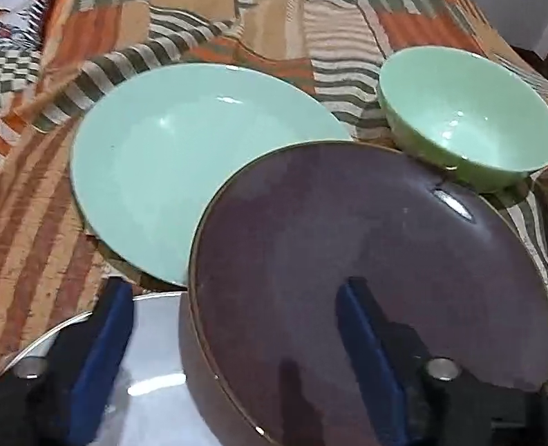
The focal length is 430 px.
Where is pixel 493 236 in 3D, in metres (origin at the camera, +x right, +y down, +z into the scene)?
(0.128, 0.011, 0.224)

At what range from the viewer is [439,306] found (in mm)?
202

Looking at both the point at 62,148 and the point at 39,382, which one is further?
the point at 62,148

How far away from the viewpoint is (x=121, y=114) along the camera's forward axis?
10.32 inches

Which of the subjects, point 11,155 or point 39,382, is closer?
point 39,382

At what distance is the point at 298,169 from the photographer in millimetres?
223

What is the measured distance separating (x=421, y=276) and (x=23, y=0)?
53.8 cm

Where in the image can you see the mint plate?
(181, 152)

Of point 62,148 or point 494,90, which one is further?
point 494,90

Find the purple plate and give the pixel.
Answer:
[376, 283]

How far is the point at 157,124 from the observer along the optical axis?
0.895 feet

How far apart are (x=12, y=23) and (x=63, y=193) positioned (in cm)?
34.7

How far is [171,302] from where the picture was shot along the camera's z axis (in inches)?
7.26

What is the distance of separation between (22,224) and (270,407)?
0.168 meters

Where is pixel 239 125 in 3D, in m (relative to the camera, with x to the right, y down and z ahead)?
(-0.024, -0.067, 0.289)

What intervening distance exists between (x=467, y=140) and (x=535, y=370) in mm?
196

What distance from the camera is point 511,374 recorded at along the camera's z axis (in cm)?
17.6

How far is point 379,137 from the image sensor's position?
0.304 meters

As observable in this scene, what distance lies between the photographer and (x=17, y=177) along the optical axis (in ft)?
0.783
